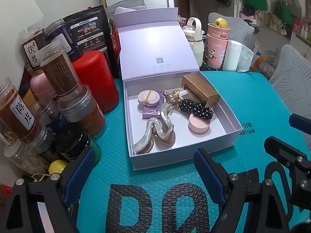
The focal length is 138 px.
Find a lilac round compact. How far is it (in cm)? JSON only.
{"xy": [148, 97], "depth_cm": 34.5}
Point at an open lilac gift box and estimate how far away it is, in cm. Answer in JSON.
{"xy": [184, 151], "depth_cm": 22.5}
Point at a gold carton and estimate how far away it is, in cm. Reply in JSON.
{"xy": [200, 90], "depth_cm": 29.3}
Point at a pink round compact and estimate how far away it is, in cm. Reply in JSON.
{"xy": [199, 126], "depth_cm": 27.7}
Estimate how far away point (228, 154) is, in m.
0.241
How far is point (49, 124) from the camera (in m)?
0.244
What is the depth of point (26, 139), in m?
0.179
